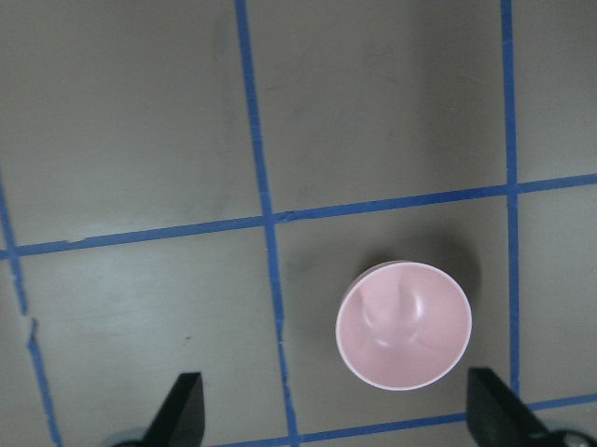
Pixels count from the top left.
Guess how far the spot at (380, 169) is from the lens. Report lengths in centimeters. 41.1 cm.
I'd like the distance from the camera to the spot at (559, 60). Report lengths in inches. 15.7 in.
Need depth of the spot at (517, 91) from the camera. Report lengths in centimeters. 40.2 cm.
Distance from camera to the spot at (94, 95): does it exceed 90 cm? No.
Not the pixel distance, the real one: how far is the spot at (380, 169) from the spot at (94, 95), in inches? 10.6 in.
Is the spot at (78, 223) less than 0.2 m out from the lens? No.
